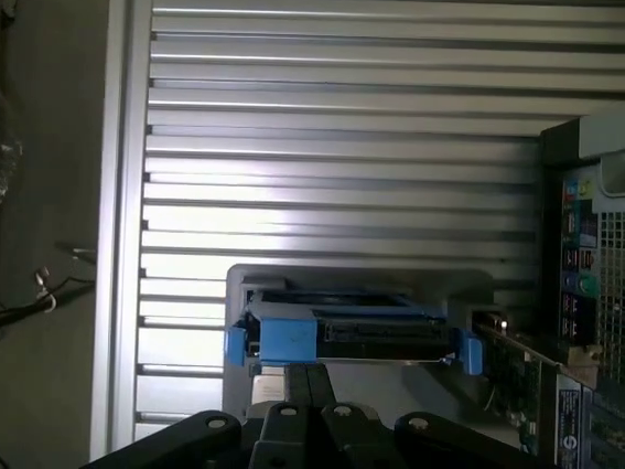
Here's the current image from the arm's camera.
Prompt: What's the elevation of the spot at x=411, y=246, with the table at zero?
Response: 0.0cm.

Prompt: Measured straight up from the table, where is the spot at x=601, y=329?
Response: 5.8cm.

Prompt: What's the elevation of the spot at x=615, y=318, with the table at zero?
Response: 6.9cm.

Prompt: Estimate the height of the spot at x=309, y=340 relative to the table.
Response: 16.1cm.

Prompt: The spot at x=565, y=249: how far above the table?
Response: 2.5cm.

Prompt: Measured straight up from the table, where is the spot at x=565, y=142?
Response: 4.0cm.

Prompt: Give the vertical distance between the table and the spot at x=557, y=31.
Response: 0.0cm.

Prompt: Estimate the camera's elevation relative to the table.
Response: 35.8cm.

